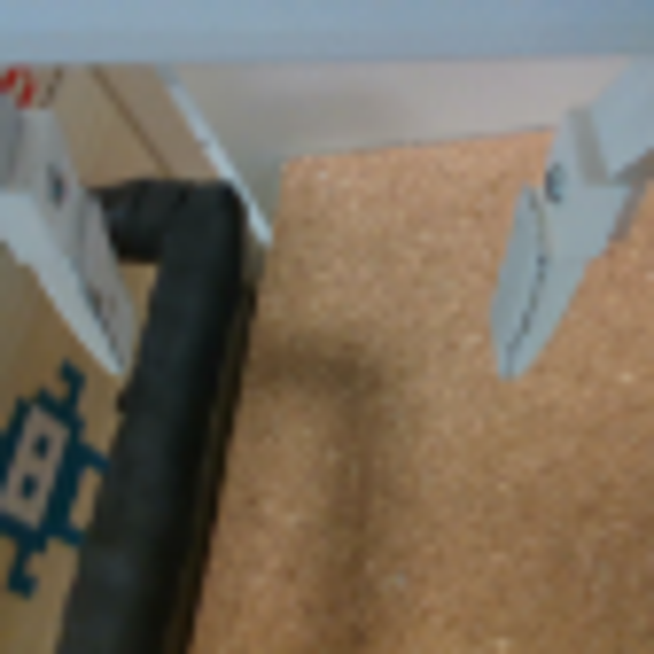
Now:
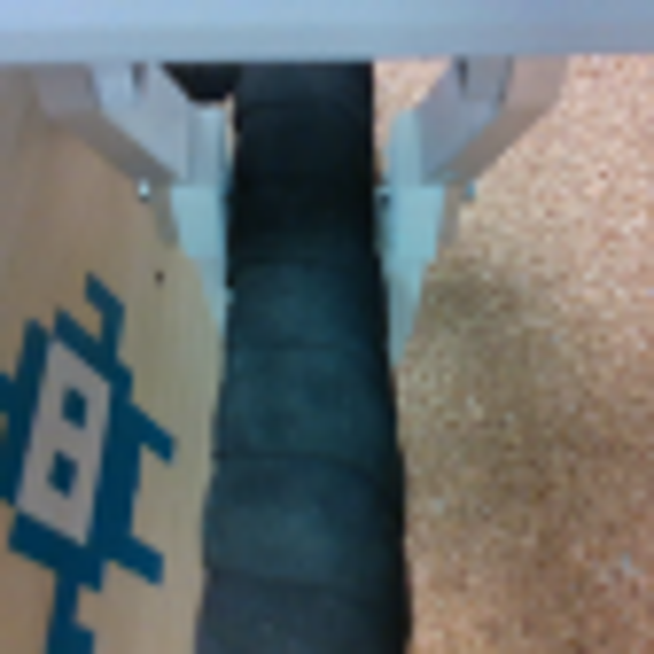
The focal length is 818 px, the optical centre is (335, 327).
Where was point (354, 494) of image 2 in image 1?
[144, 550]
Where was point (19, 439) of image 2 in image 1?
[3, 468]
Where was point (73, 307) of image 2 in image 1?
[51, 382]
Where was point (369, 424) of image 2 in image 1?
[163, 514]
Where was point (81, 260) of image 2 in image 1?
[60, 352]
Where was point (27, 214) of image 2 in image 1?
[27, 331]
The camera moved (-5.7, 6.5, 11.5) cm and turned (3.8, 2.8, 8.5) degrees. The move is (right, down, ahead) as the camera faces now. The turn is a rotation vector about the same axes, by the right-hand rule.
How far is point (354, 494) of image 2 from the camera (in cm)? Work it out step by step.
Same point in image 1: (144, 550)
Lens distortion: small
Without the rotation = (144, 550) rotated by (-3.8, -2.8, -8.5) degrees = (137, 642)
Parallax in x = 137 − 354 = -217 px
Pixels from centre = 137 − 335 = -198 px
Depth = (focal length × move right − pixels from centre × move ahead) / parallax = (818 × (-5.7) − (-198) × 11.5) / (-217) = (-4662.6 − (-2277)) / (-217) = -2385.6 / (-217) = 11.0 cm
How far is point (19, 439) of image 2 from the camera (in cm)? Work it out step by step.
Same point in image 1: (3, 468)
Lens distortion: small
Without the rotation = (3, 468) rotated by (-3.8, -2.8, -8.5) degrees = (-20, 581)
Parallax in y = 581 − 439 = 142 px
Pixels from centre = 581 − 327 = 254 px
Depth = (focal length × move down − pixels from centre × move ahead) / parallax = (818 × 6.5 − 254 × 11.5) / 142 = (5317 − 2921) / 142 = 2396 / 142 = 16.9 cm
